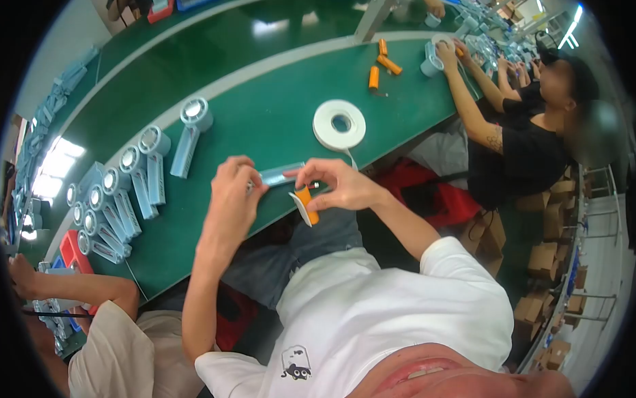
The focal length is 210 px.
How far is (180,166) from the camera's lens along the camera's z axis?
321mm

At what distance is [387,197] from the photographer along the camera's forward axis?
34.6 centimetres

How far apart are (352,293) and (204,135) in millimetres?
439

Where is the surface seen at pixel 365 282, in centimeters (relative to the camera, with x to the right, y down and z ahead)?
(10.5, 18.5, 43.1)

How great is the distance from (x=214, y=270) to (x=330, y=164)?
0.232m

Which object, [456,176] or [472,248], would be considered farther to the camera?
[472,248]

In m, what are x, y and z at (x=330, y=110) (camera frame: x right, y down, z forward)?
(0.024, -0.178, 0.397)

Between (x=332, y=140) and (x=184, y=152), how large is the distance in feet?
0.937

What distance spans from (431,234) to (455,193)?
0.480m

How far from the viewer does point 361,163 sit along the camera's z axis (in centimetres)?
42.8

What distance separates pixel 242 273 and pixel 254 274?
36mm

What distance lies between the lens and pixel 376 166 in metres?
1.158

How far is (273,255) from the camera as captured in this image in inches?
23.09

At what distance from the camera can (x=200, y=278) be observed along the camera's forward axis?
24.9 centimetres

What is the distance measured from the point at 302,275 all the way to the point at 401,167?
0.829 meters

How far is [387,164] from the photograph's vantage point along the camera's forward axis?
3.642 feet

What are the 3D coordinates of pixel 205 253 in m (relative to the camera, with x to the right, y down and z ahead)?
(-0.155, 0.074, 0.253)

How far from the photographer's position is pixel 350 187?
1.052ft

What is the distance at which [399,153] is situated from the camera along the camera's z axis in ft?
3.341
